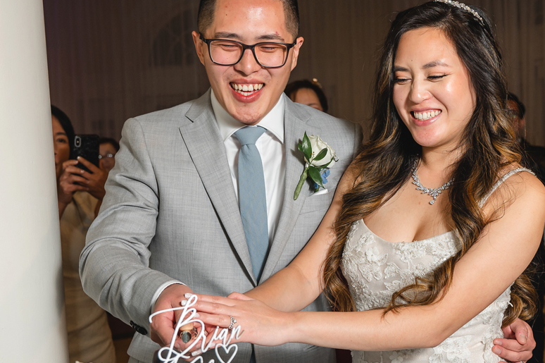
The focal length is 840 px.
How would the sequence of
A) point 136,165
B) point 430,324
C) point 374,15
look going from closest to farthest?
1. point 430,324
2. point 136,165
3. point 374,15

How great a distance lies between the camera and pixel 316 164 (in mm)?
1861

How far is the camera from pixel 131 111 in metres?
11.1

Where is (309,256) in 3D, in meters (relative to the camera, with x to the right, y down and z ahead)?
(0.08, 0.17, 1.89)

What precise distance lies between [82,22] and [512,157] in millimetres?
10266

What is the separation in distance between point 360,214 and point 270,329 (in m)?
0.60

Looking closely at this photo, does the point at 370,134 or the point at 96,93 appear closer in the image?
the point at 370,134

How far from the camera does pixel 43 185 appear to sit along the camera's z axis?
1664 millimetres

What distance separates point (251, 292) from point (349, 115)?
864 centimetres

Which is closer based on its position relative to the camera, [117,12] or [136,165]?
[136,165]

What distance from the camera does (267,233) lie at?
6.23 ft

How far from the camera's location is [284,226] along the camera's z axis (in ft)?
6.14

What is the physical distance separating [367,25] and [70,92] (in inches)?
159

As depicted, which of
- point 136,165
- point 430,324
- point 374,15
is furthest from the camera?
point 374,15

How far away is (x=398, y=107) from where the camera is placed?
183cm

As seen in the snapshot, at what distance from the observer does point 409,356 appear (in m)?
1.86

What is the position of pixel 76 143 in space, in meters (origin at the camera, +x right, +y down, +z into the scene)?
(-0.70, -0.13, 3.18)

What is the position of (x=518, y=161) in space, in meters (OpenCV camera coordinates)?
(0.55, -0.05, 1.82)

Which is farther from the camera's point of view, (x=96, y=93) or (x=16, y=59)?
(x=96, y=93)

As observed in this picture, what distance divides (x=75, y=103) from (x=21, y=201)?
1010 centimetres

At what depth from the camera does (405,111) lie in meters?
1.81

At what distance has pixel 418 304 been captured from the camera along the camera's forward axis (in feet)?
5.41

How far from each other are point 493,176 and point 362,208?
312 mm
